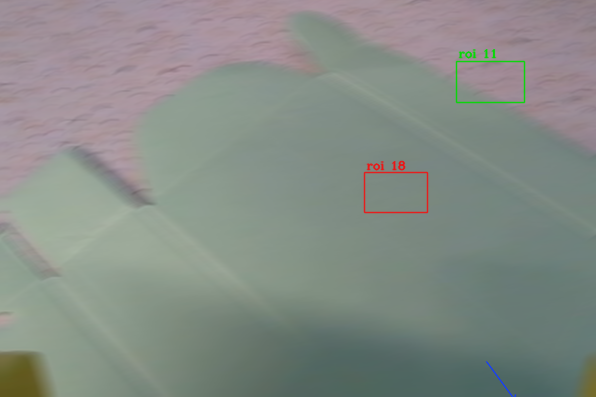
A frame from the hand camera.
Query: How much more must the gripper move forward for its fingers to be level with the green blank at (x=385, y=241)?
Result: Approx. 10.0 cm.
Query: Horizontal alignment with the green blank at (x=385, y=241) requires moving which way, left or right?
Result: Going by the photo, right.
